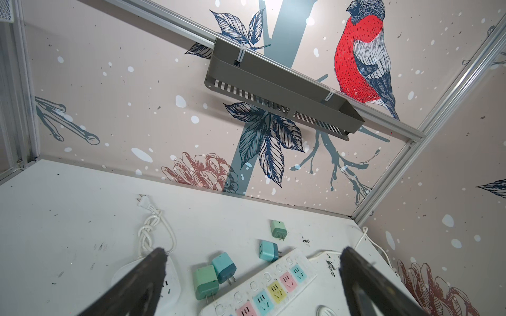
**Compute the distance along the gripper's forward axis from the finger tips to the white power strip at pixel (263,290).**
Approx. 152 mm.

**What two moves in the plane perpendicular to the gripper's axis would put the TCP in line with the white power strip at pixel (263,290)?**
Right 26 mm / down 318 mm.

